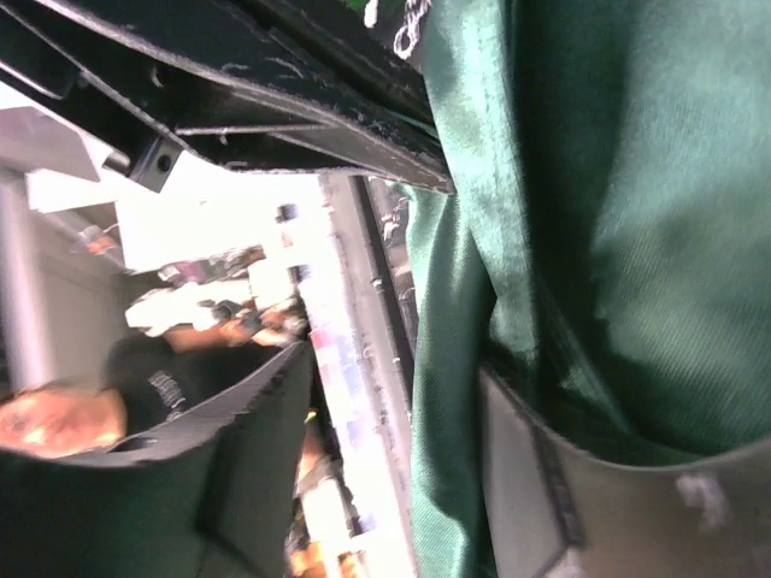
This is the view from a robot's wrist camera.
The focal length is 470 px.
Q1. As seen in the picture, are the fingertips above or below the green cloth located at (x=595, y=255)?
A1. In the picture, the fingertips are below the green cloth located at (x=595, y=255).

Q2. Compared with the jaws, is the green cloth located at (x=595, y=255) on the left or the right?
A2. Right, that's it.

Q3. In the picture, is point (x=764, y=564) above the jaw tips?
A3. No.

